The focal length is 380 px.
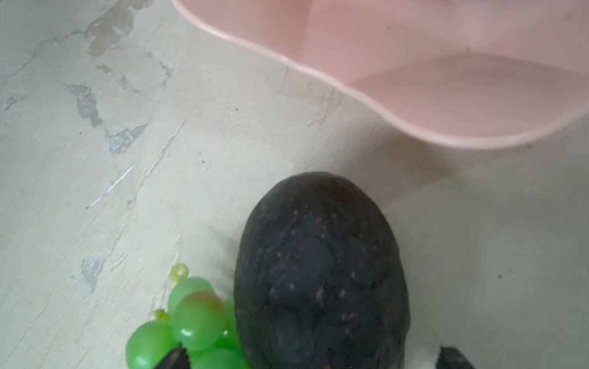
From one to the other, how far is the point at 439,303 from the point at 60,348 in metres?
0.205

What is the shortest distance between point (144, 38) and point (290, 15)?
0.411 feet

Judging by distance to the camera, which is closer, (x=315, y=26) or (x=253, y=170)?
(x=315, y=26)

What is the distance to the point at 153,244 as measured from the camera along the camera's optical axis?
20.4cm

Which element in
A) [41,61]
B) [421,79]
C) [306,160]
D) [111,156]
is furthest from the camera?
[41,61]

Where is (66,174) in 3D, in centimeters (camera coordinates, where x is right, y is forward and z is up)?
(-13.7, 23.5, 0.6)

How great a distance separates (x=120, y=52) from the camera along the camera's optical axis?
0.227m

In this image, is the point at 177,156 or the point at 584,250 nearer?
the point at 584,250

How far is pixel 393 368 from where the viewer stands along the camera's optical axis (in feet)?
0.376

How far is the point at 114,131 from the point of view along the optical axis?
22.3 cm

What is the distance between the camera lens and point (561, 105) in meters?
0.084

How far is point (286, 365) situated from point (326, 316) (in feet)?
0.062

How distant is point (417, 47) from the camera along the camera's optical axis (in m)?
0.126

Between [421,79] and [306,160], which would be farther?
[306,160]

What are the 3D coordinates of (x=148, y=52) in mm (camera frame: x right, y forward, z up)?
(-84, 219, 72)

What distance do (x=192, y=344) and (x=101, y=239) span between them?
0.118m

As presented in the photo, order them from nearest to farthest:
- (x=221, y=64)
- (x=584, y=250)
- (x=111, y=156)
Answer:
1. (x=584, y=250)
2. (x=221, y=64)
3. (x=111, y=156)

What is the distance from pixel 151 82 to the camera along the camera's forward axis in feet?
0.707

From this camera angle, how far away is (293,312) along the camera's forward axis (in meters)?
0.107

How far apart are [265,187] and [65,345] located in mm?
145

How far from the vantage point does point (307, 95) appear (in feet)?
0.579

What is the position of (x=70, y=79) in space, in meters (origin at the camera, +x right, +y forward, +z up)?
(-0.141, 0.243, 0.063)

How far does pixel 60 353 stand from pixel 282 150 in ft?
0.546
